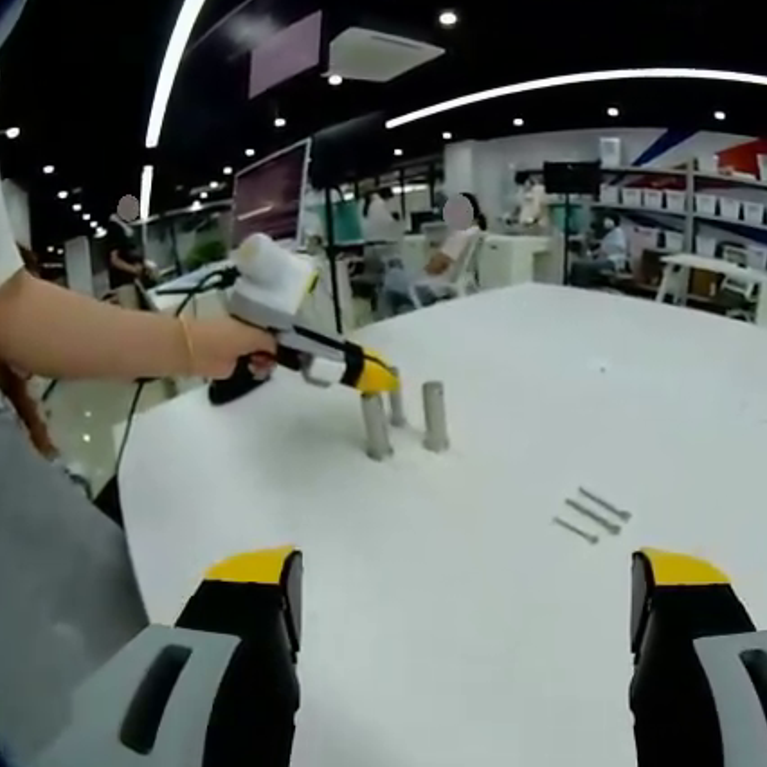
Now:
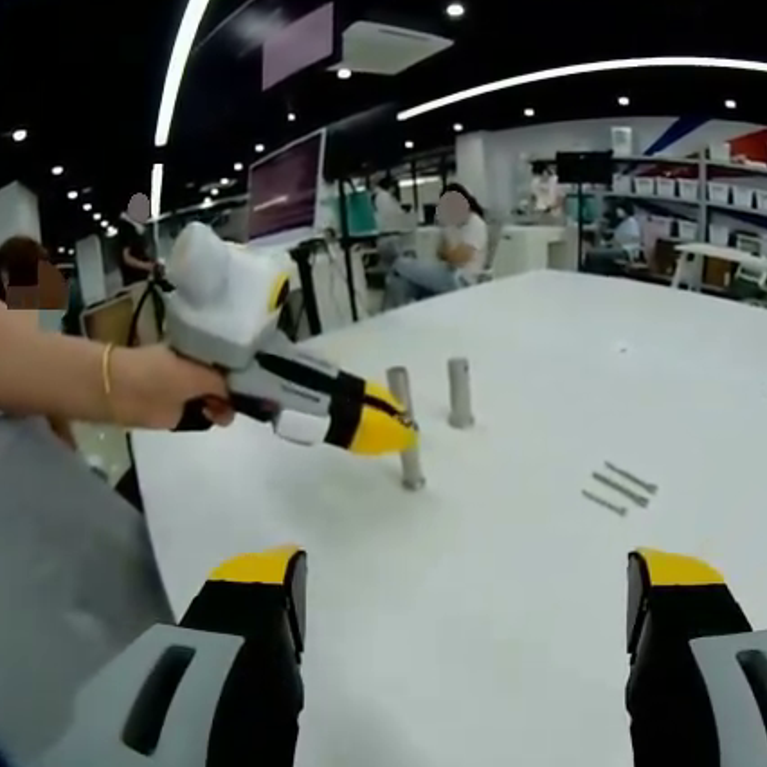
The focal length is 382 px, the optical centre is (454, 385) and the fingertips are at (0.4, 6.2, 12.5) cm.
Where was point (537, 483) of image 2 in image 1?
[510, 509]
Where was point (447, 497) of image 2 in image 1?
[424, 517]
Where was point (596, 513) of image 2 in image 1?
[568, 541]
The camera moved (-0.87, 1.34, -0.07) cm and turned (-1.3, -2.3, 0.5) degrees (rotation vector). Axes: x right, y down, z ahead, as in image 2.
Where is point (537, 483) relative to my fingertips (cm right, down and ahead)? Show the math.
In image 1: (510, 509)
Lens distortion: too large to triangulate
Estimated depth ≈ 28.7 cm
Right of the camera ≈ 6.5 cm
Down from the camera ≈ 7.6 cm
Offset = (right, down, depth) - fingertips = (6.5, 7.6, 28.7) - (0.4, 6.2, 12.5) = (6.1, 1.4, 16.2) cm
Between the fingers? no
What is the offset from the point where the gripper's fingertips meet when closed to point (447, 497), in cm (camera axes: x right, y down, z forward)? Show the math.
In image 1: (424, 517)
Lens distortion: too large to triangulate
Estimated depth ≈ 28.1 cm
Right of the camera ≈ -0.5 cm
Down from the camera ≈ 8.5 cm
Offset = (right, down, depth) - fingertips = (-0.5, 8.5, 28.1) - (0.4, 6.2, 12.5) = (-0.9, 2.3, 15.6) cm
Between the fingers? no
